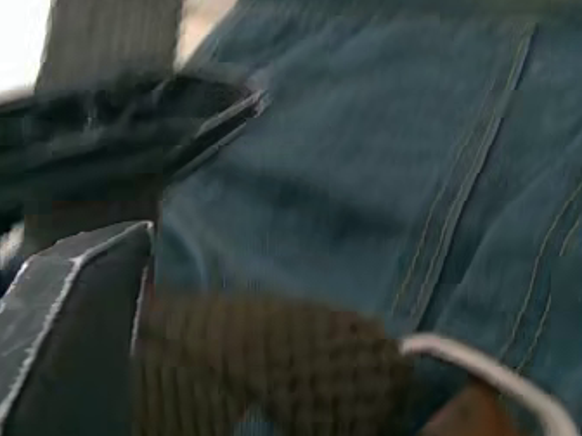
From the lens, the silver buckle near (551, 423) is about fifteen centimetres away.
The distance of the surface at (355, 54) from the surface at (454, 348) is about seventeen centimetres.
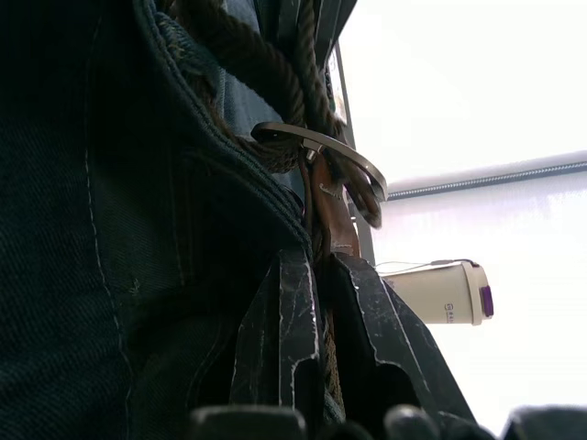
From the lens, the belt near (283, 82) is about ten centimetres away.
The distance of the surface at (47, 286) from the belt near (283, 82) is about eight centimetres.
